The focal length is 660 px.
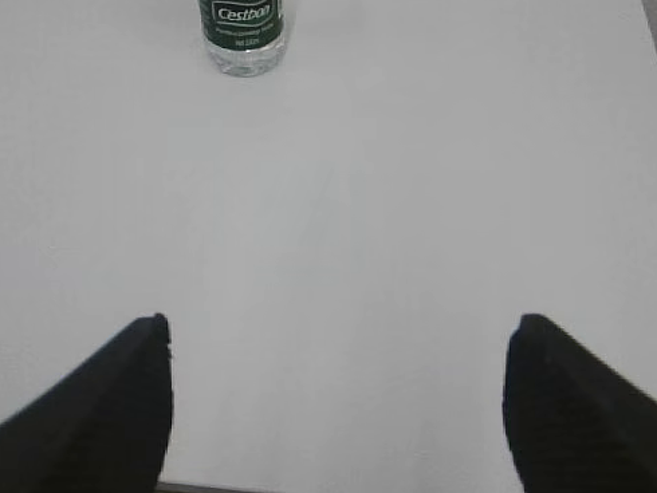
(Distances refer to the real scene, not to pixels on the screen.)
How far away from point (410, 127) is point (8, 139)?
28.3cm

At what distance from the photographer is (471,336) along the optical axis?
0.375 m

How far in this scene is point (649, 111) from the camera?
47.0 centimetres

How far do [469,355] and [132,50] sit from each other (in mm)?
354

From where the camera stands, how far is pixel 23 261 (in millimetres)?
407

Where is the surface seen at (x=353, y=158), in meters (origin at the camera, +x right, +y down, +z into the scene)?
(0.017, -0.061, 0.452)

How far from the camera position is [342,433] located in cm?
34.7

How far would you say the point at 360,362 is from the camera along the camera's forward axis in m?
0.368

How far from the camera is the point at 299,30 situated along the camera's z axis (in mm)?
535

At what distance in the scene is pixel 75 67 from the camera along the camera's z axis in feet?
1.671

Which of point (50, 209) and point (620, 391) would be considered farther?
point (50, 209)

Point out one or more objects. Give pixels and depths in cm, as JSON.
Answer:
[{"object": "bottle", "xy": [236, 0], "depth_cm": 43.9}]

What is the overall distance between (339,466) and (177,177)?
0.218 m

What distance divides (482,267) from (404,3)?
0.879 ft

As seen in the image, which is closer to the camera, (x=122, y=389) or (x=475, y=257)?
(x=122, y=389)

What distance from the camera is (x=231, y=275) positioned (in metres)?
0.401

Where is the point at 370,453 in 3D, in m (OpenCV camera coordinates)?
(0.021, 0.104, 0.341)

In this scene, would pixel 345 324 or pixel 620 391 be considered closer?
pixel 620 391
